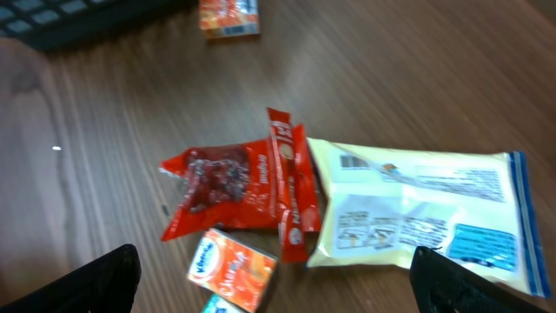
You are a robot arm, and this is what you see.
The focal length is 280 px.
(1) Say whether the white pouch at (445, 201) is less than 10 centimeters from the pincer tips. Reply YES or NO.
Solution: NO
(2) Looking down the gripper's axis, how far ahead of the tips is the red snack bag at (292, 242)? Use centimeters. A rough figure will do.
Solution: Still 13 centimeters.
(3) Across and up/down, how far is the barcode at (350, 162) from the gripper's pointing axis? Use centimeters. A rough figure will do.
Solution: To line the gripper up with the barcode at (350, 162) in its own frame, it should move 7 centimeters right and 5 centimeters down.
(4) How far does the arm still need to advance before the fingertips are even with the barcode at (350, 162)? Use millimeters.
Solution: 173 millimeters in the pointing direction.
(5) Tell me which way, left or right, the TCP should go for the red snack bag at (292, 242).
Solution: Right, no doubt.
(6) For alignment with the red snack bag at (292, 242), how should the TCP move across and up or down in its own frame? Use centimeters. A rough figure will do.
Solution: You'd move 1 centimeter right and 11 centimeters down.
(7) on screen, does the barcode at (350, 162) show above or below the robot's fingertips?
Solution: In the image, the barcode at (350, 162) is above the robot's fingertips.
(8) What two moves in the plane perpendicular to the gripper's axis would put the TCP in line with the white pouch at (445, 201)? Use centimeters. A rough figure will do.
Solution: The gripper should go 16 centimeters right and 8 centimeters down.
